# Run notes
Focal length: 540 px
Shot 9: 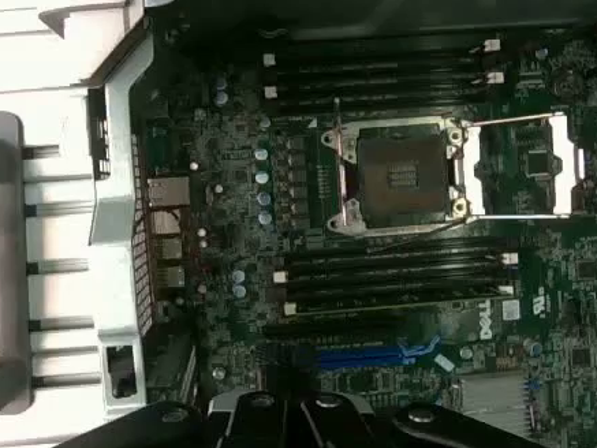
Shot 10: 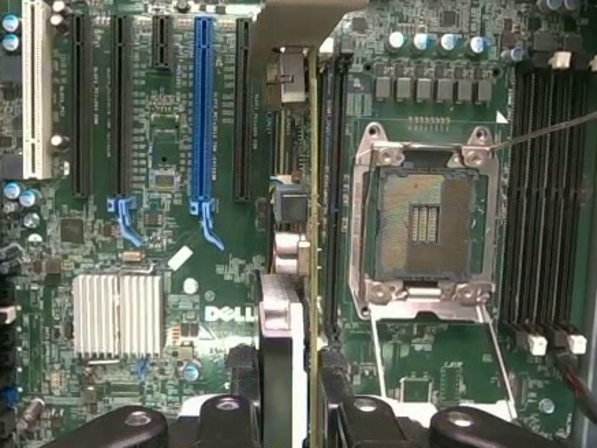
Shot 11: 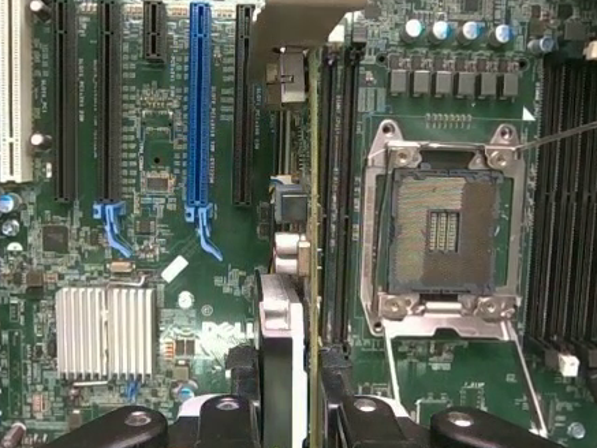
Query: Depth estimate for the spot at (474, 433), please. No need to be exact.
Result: 4 inches
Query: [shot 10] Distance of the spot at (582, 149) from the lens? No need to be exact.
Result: 11 inches
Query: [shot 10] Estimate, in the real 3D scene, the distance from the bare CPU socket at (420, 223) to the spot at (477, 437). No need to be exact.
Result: 8 inches
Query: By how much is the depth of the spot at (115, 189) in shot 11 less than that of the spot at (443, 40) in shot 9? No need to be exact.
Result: 5 inches
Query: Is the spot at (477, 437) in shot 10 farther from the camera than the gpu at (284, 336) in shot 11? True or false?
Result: false
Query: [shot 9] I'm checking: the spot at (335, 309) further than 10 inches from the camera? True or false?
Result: true
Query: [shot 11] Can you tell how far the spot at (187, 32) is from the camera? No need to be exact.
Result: 9 inches
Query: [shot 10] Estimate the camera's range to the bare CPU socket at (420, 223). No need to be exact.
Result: 11 inches
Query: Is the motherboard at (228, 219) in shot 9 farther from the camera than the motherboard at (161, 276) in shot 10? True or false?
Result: true
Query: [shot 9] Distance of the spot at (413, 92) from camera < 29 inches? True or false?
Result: true
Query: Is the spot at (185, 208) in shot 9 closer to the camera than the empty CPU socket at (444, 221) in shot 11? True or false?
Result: false
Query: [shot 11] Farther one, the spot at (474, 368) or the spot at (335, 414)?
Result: the spot at (474, 368)
